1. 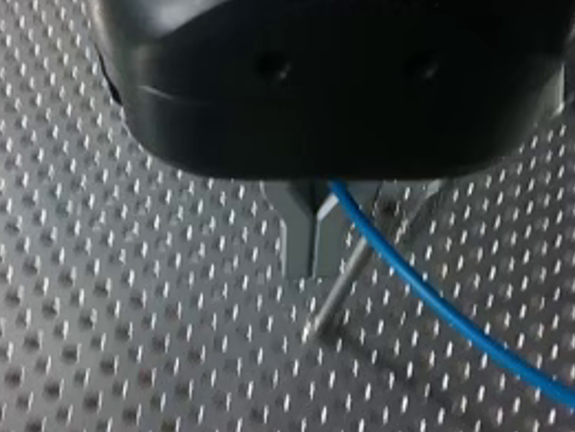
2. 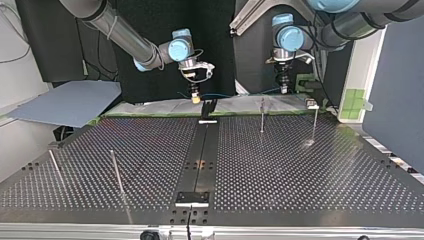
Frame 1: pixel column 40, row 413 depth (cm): 32
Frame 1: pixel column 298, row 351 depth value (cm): 36
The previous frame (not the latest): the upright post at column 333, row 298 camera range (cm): 37
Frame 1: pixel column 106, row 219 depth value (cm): 38
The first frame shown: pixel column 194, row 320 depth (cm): 36
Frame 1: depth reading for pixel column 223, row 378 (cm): 34
